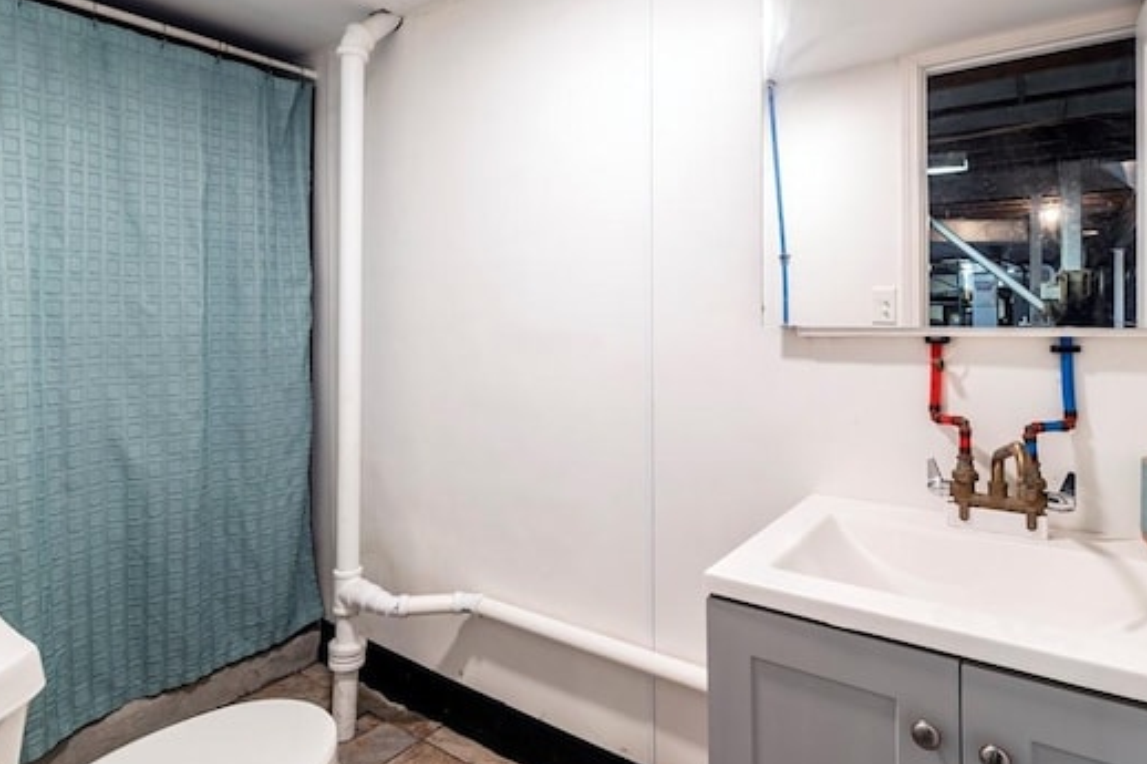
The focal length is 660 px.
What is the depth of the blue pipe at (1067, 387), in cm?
109.3
